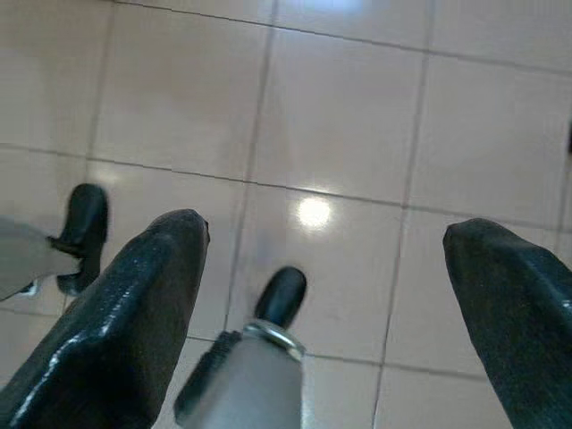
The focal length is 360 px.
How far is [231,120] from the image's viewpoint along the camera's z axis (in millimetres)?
638

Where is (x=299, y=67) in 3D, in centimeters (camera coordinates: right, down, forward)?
(2.1, -25.5, 64.2)

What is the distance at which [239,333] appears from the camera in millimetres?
312

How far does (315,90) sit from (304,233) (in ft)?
0.834

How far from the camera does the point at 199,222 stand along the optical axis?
0.097m

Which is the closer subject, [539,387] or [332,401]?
[539,387]

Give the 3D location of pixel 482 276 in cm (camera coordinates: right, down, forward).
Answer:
(4.4, 1.5, 8.1)

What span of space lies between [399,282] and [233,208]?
1.049ft

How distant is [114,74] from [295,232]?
422 mm

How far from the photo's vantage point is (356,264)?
64.0 cm

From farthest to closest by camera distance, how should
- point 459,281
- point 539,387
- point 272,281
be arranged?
point 272,281 > point 459,281 > point 539,387

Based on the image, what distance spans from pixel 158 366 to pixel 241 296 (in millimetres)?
574

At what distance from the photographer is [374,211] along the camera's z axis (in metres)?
0.643

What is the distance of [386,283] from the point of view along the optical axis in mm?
641

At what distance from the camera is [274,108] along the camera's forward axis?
63.9 centimetres

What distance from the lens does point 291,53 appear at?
2.107 feet

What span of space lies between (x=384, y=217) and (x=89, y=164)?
0.527 meters

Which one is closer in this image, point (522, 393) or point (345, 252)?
point (522, 393)

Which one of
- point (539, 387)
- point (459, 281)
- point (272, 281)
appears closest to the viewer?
point (539, 387)

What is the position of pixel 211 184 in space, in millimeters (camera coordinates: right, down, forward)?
(-134, -46, 634)

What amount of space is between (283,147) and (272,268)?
0.212 metres

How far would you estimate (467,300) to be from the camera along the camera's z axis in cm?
8.9

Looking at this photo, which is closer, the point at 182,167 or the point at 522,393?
the point at 522,393
